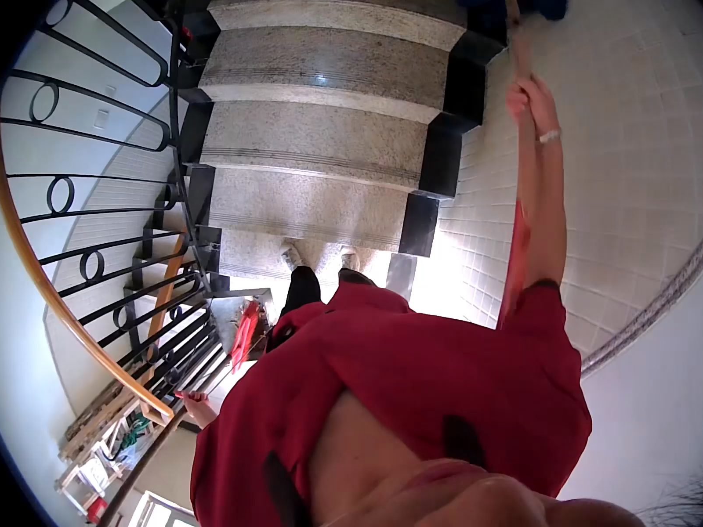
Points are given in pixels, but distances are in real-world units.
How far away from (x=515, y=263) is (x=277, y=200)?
3.399ft

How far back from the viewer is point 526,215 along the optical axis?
0.914 feet

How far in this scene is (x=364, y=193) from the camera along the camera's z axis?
112.1cm

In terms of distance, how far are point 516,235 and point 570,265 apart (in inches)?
7.91

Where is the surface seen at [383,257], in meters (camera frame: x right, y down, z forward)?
(0.164, -0.029, 1.385)

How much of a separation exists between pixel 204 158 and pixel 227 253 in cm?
55.6

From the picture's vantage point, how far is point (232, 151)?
3.014ft

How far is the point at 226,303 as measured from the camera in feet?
3.587

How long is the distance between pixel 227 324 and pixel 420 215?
1.011 m

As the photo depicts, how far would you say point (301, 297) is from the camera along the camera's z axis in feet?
3.084

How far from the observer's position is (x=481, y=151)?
0.765 meters

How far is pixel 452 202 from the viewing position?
1.002 meters

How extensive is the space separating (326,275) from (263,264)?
33.6 cm

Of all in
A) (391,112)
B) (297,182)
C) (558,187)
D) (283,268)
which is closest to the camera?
(558,187)

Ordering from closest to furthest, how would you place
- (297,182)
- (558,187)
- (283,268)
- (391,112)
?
(558,187)
(391,112)
(297,182)
(283,268)

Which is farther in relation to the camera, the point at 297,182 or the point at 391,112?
the point at 297,182

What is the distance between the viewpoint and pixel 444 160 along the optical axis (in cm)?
89.0

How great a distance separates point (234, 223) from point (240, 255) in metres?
0.239

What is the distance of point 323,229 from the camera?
3.801 ft

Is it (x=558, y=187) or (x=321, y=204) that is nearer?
(x=558, y=187)

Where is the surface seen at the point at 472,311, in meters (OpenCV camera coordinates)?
(0.353, 0.142, 0.727)

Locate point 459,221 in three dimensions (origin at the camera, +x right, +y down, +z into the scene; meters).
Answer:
(0.394, -0.156, 0.927)
